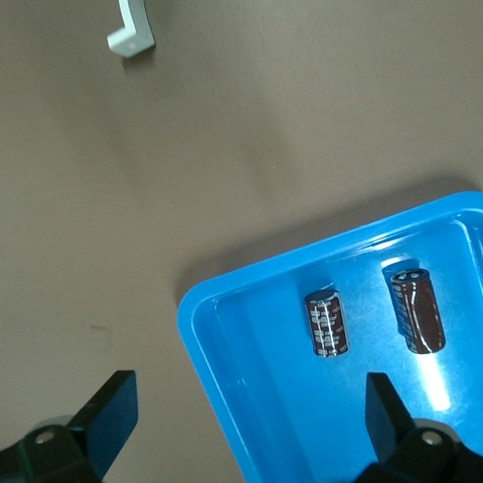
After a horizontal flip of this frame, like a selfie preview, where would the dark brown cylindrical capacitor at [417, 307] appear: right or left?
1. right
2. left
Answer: 2
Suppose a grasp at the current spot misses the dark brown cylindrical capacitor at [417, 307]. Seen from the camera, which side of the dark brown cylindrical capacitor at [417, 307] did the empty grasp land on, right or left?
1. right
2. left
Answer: 2
